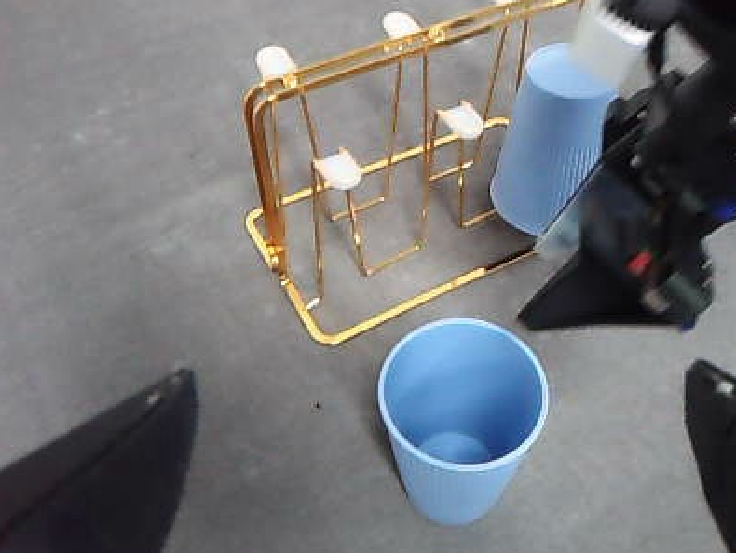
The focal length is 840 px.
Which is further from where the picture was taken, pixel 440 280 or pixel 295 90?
pixel 440 280

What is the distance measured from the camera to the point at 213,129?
67.4 centimetres

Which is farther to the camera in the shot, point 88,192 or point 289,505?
point 88,192

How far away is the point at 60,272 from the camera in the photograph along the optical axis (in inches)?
23.49

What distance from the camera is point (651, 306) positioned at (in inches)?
14.71

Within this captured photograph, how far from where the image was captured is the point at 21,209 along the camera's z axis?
0.63 meters

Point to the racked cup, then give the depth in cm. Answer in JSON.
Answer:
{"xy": [550, 157], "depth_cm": 52.2}

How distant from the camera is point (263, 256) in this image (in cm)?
60.1

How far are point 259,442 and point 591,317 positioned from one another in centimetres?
22.1

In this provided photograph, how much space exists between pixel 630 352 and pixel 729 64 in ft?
0.90

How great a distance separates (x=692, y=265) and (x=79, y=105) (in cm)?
51.1

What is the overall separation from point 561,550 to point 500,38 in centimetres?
44.6

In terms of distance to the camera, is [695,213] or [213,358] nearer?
[695,213]

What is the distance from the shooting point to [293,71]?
45.1cm

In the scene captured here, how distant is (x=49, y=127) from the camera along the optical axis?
0.68m

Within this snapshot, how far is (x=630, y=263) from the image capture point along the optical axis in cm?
36.9

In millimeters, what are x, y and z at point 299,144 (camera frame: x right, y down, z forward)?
(-54, -104, 664)

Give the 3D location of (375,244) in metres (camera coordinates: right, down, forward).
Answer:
(0.005, -0.023, 0.604)
